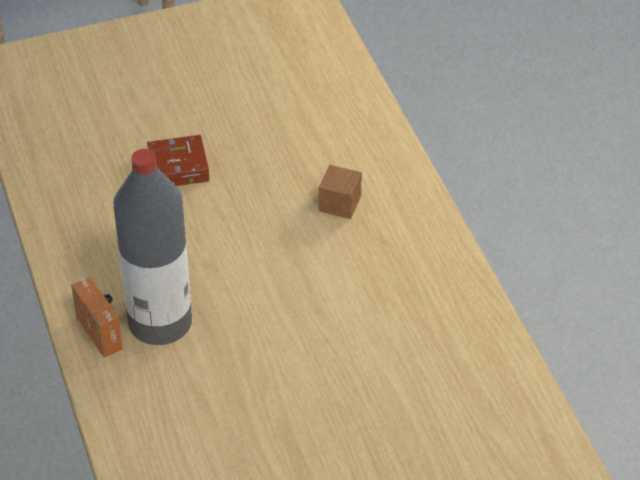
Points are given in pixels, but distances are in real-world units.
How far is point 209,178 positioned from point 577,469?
711 millimetres

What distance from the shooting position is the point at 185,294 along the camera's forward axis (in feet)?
7.276

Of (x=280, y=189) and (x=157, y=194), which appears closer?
(x=157, y=194)

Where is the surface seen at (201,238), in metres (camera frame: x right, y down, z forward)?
(-0.170, -0.002, 2.390)

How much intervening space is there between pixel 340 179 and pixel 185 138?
255 mm

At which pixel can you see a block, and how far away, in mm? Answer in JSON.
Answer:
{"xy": [340, 191], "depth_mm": 2386}

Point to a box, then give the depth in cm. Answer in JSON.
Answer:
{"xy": [181, 159], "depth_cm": 246.1}

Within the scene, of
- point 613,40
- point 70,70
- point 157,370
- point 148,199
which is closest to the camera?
point 148,199

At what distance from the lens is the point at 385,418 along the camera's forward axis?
217.2 centimetres

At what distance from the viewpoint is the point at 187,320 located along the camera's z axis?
2.257m

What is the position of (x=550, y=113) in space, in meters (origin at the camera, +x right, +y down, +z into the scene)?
(0.535, -0.294, 3.874)

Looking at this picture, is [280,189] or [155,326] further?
[280,189]

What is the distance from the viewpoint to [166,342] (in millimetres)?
2254

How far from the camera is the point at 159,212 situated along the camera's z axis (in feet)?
6.835

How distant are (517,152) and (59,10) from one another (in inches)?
47.28

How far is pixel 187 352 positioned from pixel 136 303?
0.103 m

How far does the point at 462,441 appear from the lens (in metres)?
2.148

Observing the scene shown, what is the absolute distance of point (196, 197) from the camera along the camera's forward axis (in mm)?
2447

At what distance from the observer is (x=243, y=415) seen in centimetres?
217.5
